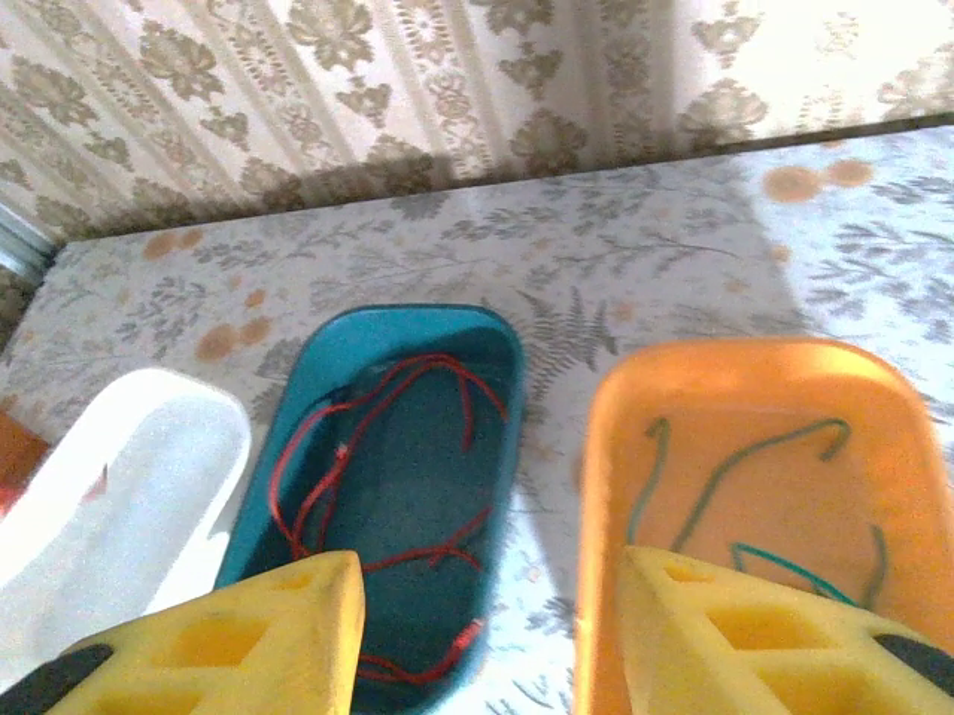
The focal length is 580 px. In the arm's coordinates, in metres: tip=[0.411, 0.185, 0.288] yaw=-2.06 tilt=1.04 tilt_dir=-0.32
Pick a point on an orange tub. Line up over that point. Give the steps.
Orange tub: at (775, 395)
Going straight down, the gripper lands at: (627, 681)
Error right in the picture ≈ 0.110 m
Error up in the picture ≈ 0.145 m
Picture right, in the arm's axes = (cos(yaw), sin(yaw)) = (cos(-2.06), sin(-2.06)) = (-0.470, -0.883)
Picture up, in the arm's axes = (-sin(yaw), cos(yaw)) = (0.883, -0.470)
Move = error right × picture right + error up × picture up = 0.110 × (-0.470, -0.883) + 0.145 × (0.883, -0.470) = (0.076, -0.165) m
Target = tip + move = (0.411, 0.185) + (0.076, -0.165) = (0.487, 0.020) m
Distance to move = √(0.076² + (-0.165)²) = 0.182 m
Lined up to begin with (within 0.02 m)? 0.182 ≥ 0.02, so no
